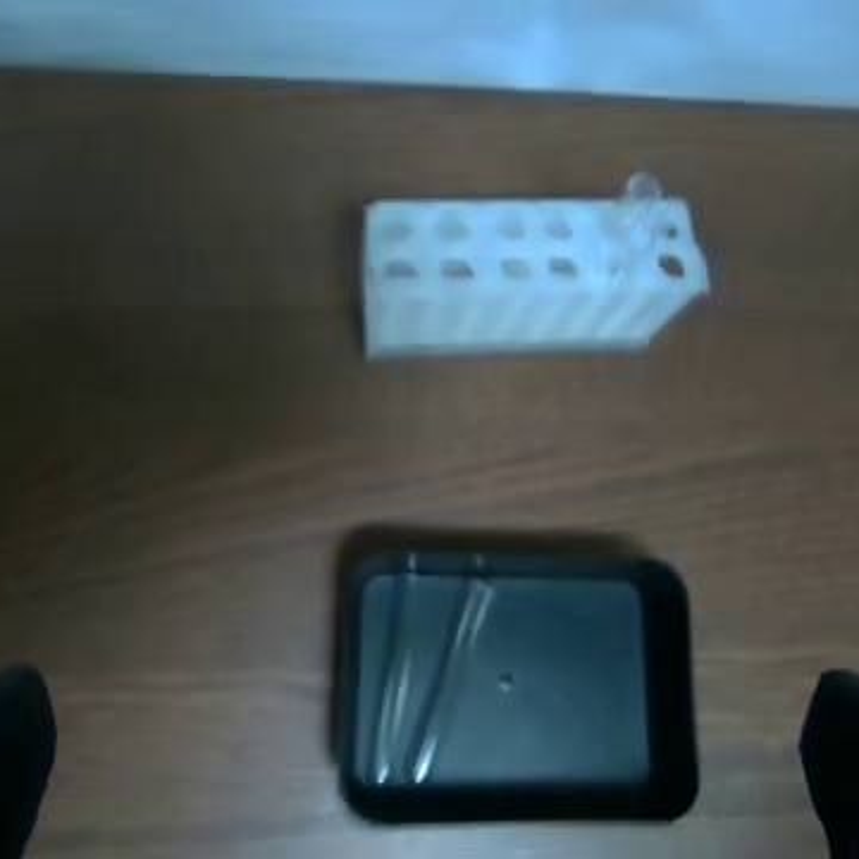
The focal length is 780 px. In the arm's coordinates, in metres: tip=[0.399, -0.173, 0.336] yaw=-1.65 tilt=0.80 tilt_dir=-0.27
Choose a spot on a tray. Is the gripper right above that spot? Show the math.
Tray: at (509, 566)
Spot straight below the gripper: (339, 685)
Error right in the picture ≈ 0.095 m
Error up in the picture ≈ 0.069 m
Picture right, in the arm's axes = (cos(yaw), sin(yaw)) = (cos(-1.65), sin(-1.65)) = (-0.079, -0.997)
Picture up, in the arm's axes = (-sin(yaw), cos(yaw)) = (0.997, -0.079)
Move = error right × picture right + error up × picture up = 0.095 × (-0.079, -0.997) + 0.069 × (0.997, -0.079) = (0.061, -0.100) m
Goal = tip + move = (0.399, -0.173) + (0.061, -0.100) = (0.460, -0.273) m
Distance to move = √(0.061² + (-0.100)²) = 0.117 m
Lined up (within 0.02 m)? 0.117 ≥ 0.02, so no
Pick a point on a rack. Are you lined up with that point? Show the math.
Rack: at (526, 273)
Spot straight below the gripper: (339, 685)
Error right in the picture ≈ 0.083 m
Error up in the picture ≈ 0.210 m
Picture right, in the arm's axes = (cos(yaw), sin(yaw)) = (cos(-1.65), sin(-1.65)) = (-0.079, -0.997)
Picture up, in the arm's axes = (-sin(yaw), cos(yaw)) = (0.997, -0.079)
Move = error right × picture right + error up × picture up = 0.083 × (-0.079, -0.997) + 0.210 × (0.997, -0.079) = (0.203, -0.099) m
Goal = tip + move = (0.399, -0.173) + (0.203, -0.099) = (0.602, -0.272) m
Distance to move = √(0.203² + (-0.099)²) = 0.226 m
Lined up (within 0.02 m)? 0.226 ≥ 0.02, so no
